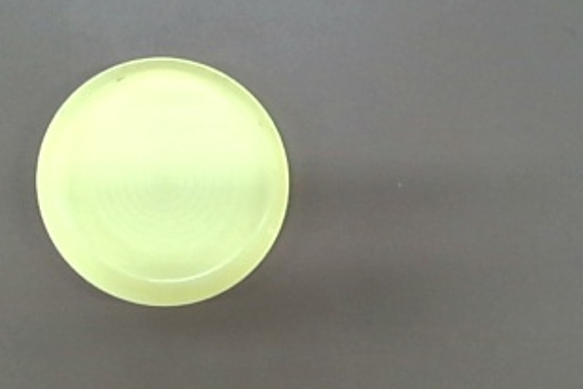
Q1. Give me the width of the yellow plate, please. Give it in cm.
A1. Roughly 18.6 cm.

Q2. What's the depth to the yellow plate? Give it in cm.
A2. Roughly 54.9 cm.

